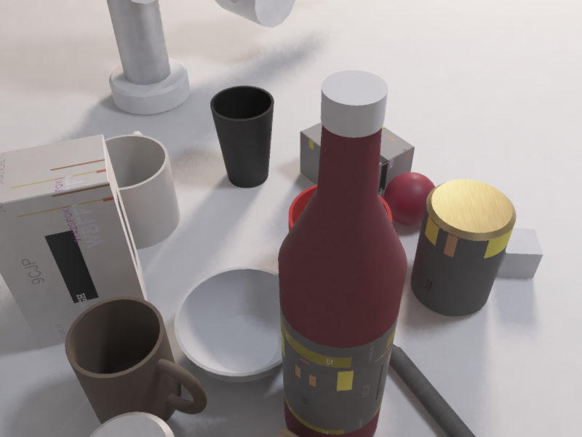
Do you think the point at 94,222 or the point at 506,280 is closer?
the point at 94,222

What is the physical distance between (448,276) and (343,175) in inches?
10.04

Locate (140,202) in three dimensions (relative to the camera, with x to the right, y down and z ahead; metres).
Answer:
(-0.147, -0.015, 0.564)

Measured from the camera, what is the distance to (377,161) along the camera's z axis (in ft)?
0.925

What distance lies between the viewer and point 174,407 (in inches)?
17.76

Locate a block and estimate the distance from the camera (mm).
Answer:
[521, 255], 547 mm

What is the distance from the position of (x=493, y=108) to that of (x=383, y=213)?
546mm

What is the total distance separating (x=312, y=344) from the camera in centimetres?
34.4

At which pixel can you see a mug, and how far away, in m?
[120,348], 0.485 m

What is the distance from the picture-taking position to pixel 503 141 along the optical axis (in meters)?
0.729

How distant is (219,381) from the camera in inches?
19.36

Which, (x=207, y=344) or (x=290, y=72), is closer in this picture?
(x=207, y=344)

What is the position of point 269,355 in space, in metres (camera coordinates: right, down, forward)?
(-0.019, 0.119, 0.505)

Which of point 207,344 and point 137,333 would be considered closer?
point 137,333

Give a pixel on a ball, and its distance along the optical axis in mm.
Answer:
(408, 197), 585 mm

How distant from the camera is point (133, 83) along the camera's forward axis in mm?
774

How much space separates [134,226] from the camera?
58.1 centimetres

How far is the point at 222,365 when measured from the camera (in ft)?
1.631

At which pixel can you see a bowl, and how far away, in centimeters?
(232, 324), 52.9 centimeters

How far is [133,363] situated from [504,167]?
475mm

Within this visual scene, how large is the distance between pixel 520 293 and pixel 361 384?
255mm
